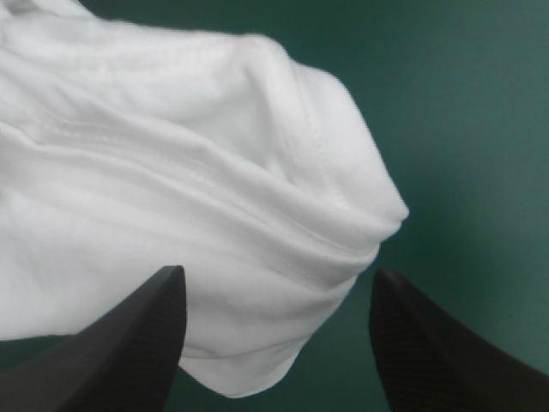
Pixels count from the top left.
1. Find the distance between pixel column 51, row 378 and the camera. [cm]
Depth: 6.7cm.
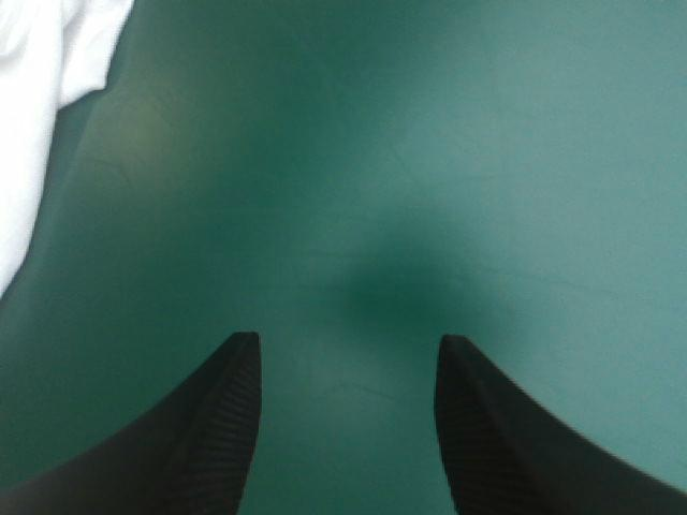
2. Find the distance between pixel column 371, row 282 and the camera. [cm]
Depth: 20.4cm.
